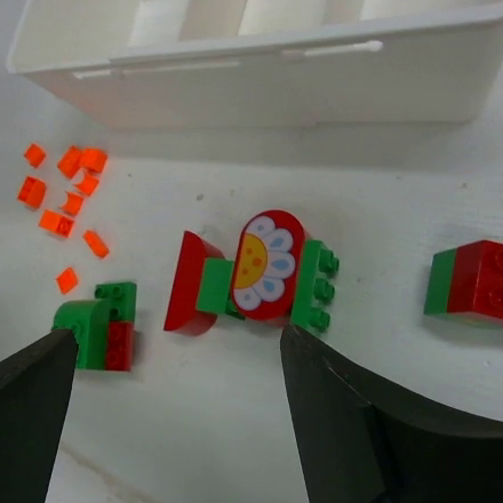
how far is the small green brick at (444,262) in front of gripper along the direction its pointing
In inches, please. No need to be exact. 2
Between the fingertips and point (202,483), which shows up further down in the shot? point (202,483)
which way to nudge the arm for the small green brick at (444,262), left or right right
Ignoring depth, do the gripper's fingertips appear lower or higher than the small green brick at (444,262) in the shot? lower
